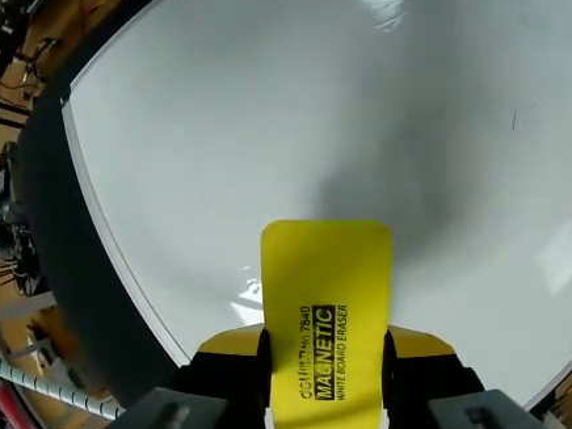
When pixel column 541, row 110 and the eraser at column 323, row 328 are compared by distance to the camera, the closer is the eraser at column 323, row 328.
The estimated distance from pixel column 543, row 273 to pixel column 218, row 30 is 0.34 m.
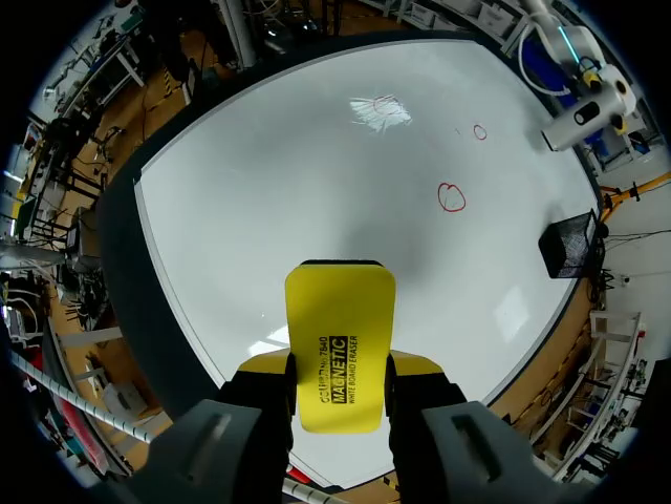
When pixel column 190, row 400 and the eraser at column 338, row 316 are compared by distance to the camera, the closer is the eraser at column 338, row 316.
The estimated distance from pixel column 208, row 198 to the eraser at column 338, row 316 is 0.23 m.
